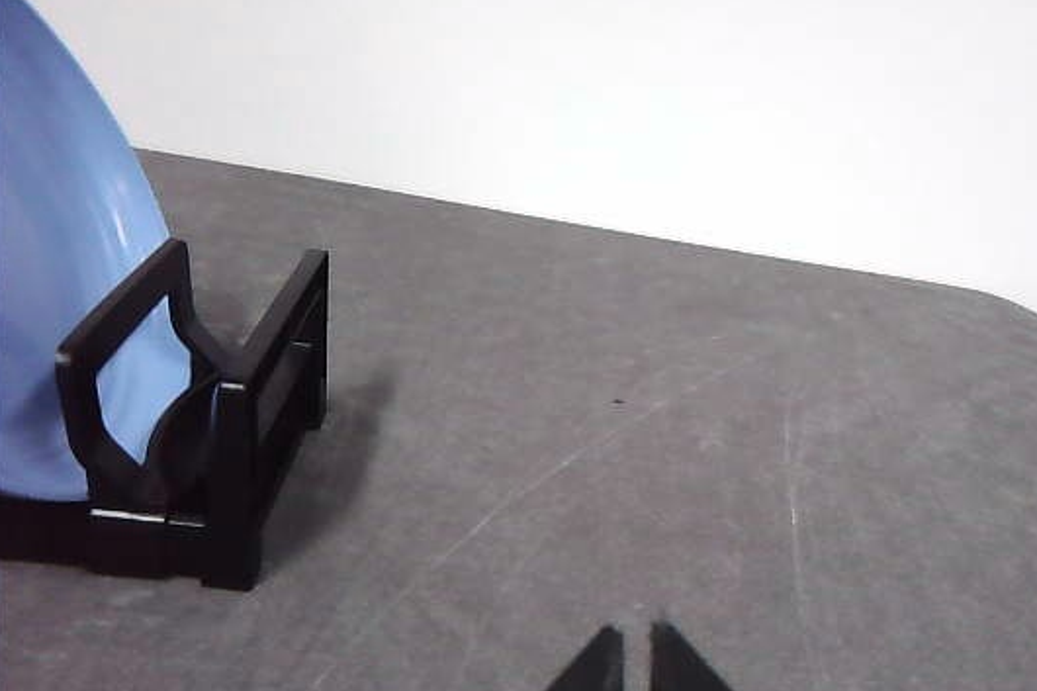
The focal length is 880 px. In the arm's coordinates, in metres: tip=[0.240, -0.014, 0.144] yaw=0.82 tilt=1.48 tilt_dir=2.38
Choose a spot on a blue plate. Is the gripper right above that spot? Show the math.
Blue plate: at (77, 216)
Spot straight below the gripper: below the picture
Gap right in the picture ~ -0.218 m
Gap up in the picture ~ 0.257 m
Picture right, in the arm's axes = (cos(yaw), sin(yaw)) = (cos(0.82), sin(0.82)) = (0.682, 0.731)
Picture up, in the arm's axes = (-sin(yaw), cos(yaw)) = (-0.731, 0.682)
Move = gap right * picture right + gap up * picture up = -0.218 * (0.682, 0.731) + 0.257 * (-0.731, 0.682) = (-0.337, 0.016) m
Goal = tip + move = (0.240, -0.014) + (-0.337, 0.016) = (-0.097, 0.002) m
Length of the move = sqrt((-0.337)**2 + 0.016**2) = 0.337 m
Lined up (within 0.02 m)? 0.337 >= 0.02, so no
